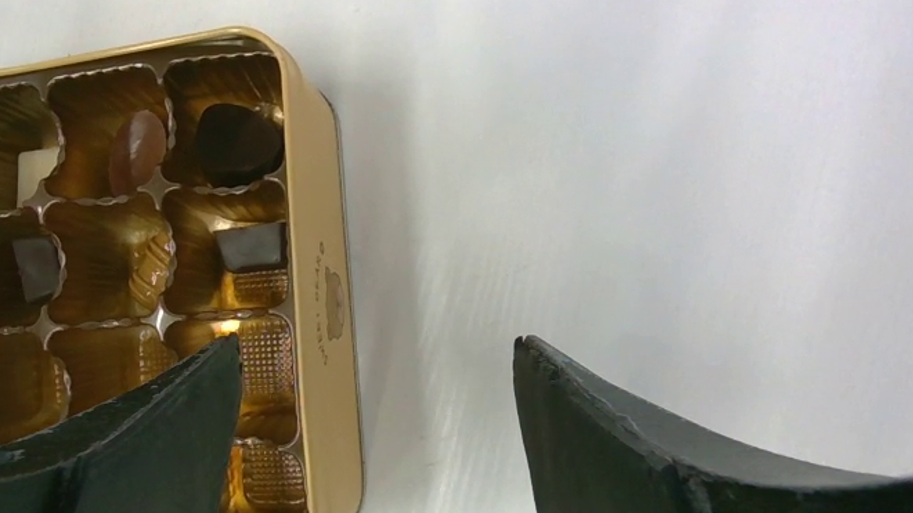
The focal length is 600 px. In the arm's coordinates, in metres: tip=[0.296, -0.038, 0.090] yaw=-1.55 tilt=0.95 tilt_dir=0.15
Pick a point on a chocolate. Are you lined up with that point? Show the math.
Chocolate: at (252, 246)
Spot straight below the gripper: (414, 334)
Error right in the image ≈ -0.053 m
Error up in the image ≈ 0.031 m
Image right, in the arm's axes = (cos(yaw), sin(yaw)) = (cos(-1.55), sin(-1.55)) = (0.021, -1.000)
Image up, in the arm's axes = (-sin(yaw), cos(yaw)) = (1.000, 0.021)
Move = error right * image right + error up * image up = -0.053 * (0.021, -1.000) + 0.031 * (1.000, 0.021) = (0.030, 0.054) m
New position = tip + move = (0.296, -0.038) + (0.030, 0.054) = (0.326, 0.016) m
Distance to move = sqrt(0.030^2 + 0.054^2) = 0.062 m
Lined up (within 0.02 m)? 0.062 >= 0.02, so no
